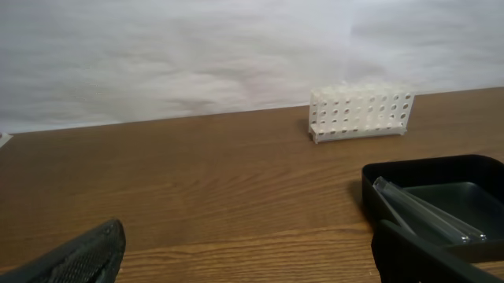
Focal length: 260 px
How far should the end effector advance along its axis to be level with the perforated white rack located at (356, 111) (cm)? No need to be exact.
The perforated white rack located at (356, 111) is 38 cm ahead.

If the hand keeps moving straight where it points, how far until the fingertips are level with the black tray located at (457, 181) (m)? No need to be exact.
The black tray located at (457, 181): 0.25 m.

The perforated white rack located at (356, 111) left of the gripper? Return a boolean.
false

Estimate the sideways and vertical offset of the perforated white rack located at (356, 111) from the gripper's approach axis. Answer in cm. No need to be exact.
The alignment correction needed for the perforated white rack located at (356, 111) in the tool frame is 18 cm to the right and 8 cm down.

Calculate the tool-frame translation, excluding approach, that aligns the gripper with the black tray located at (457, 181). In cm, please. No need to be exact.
The in-plane displacement from the gripper axis to the black tray located at (457, 181) amounts to 29 cm to the right and 14 cm down.

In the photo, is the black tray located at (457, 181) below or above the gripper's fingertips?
In the photo, the black tray located at (457, 181) is above the gripper's fingertips.

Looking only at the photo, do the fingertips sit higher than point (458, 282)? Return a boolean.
True.

